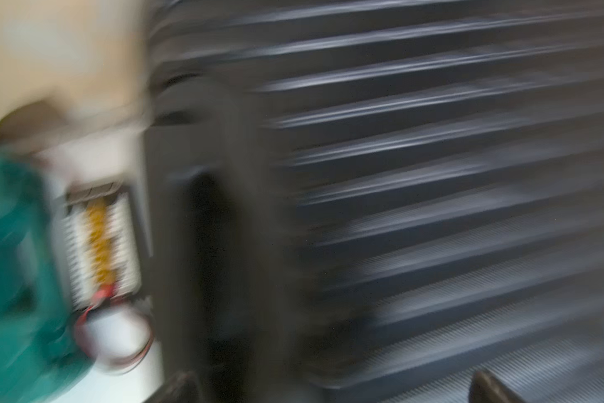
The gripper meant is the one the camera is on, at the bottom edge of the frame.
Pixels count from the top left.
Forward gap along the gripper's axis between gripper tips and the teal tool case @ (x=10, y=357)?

Roughly 4.2 in.

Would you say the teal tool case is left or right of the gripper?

Left.

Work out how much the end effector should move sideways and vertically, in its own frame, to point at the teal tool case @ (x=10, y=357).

11.2 in left, then 4.6 in down.

